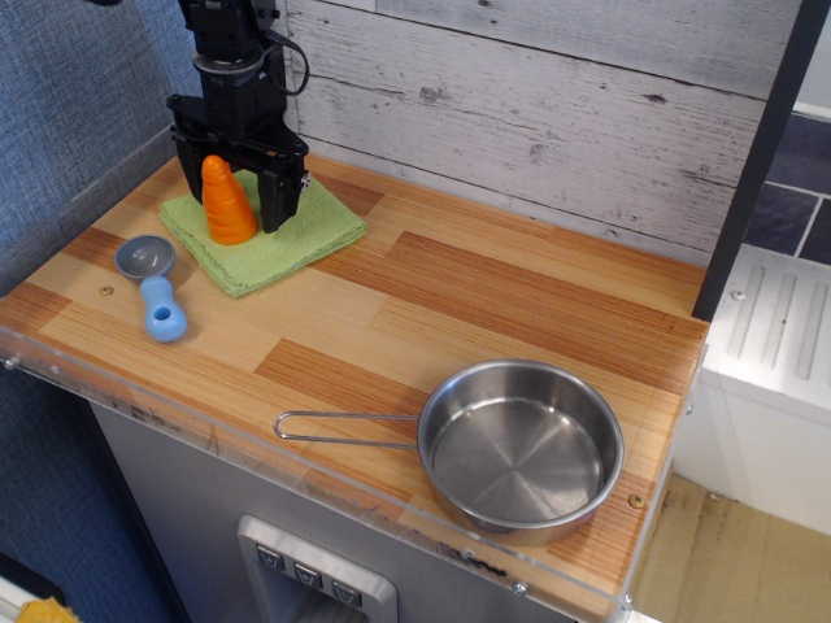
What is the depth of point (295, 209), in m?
0.516
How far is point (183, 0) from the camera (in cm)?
42.2
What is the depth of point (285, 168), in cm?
47.4
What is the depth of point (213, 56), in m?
0.436
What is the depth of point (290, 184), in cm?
48.2
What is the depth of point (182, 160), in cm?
50.4
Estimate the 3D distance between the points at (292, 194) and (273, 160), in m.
0.037
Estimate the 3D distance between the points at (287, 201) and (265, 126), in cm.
5.2
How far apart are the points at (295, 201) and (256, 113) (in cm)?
6.5
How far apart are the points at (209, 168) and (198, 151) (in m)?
0.022
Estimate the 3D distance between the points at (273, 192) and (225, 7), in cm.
11.0
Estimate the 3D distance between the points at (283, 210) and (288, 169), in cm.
4.0
